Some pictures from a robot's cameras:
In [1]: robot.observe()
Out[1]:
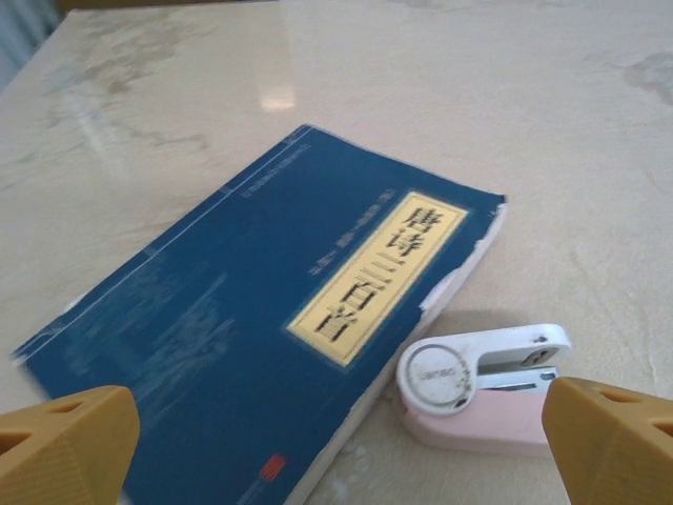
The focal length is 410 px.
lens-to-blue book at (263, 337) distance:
164mm.
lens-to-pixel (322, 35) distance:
330mm.
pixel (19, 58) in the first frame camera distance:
353mm.
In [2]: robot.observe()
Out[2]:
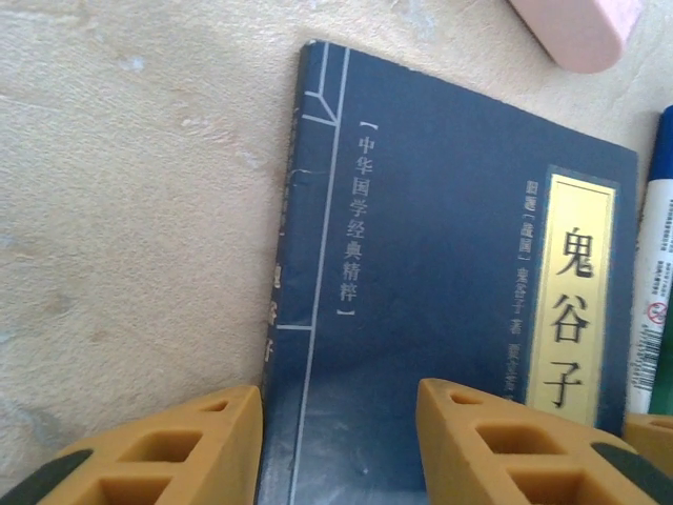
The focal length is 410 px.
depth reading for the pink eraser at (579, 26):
127mm.
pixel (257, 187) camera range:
99mm.
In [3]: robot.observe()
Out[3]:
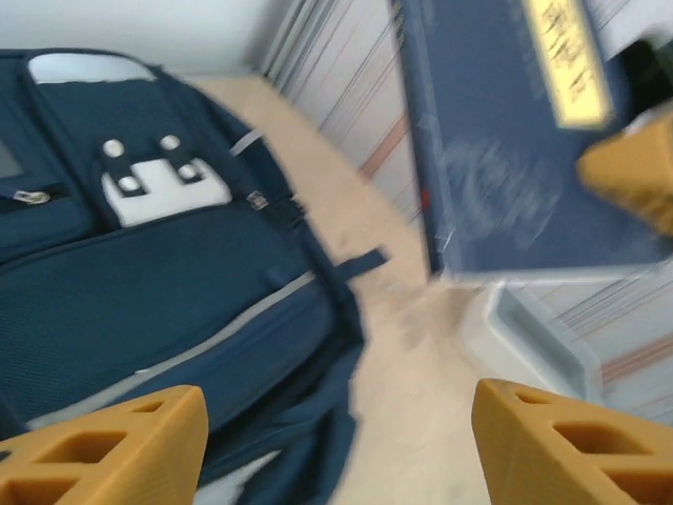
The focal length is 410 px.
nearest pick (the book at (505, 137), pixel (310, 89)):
The book at (505, 137).
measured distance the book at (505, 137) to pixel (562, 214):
44mm.
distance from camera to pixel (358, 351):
334mm.
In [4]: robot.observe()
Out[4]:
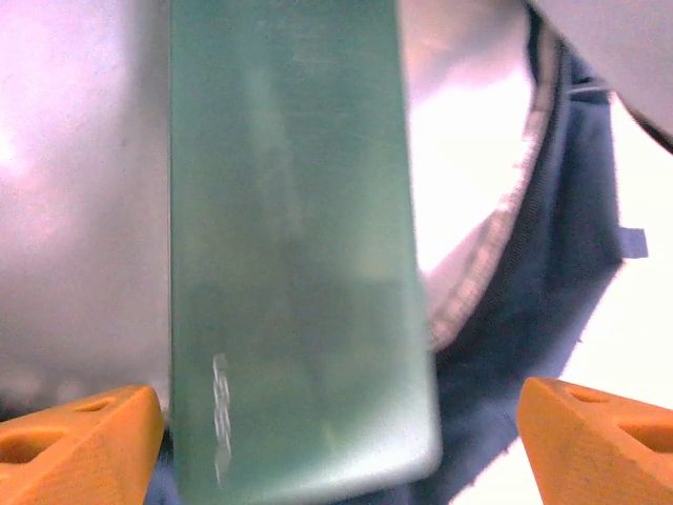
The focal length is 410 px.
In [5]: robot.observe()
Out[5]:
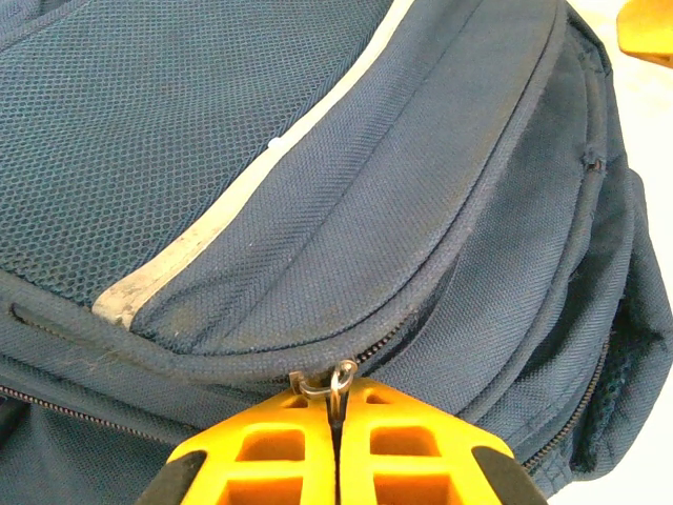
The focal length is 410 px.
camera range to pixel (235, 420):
73mm.
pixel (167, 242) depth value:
99mm.
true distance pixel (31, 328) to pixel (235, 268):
46mm.
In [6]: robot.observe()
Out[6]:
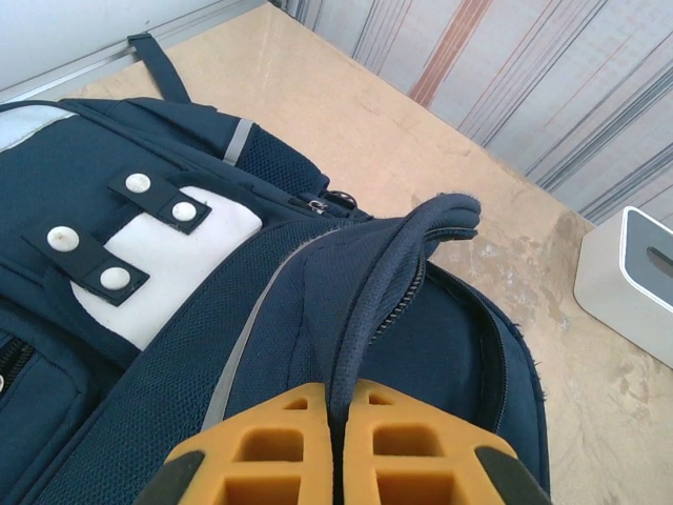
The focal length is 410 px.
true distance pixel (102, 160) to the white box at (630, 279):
454mm.
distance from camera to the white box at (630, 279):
386mm.
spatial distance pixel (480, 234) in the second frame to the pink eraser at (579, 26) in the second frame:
75mm.
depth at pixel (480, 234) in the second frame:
116mm.
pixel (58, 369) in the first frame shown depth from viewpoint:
163mm.
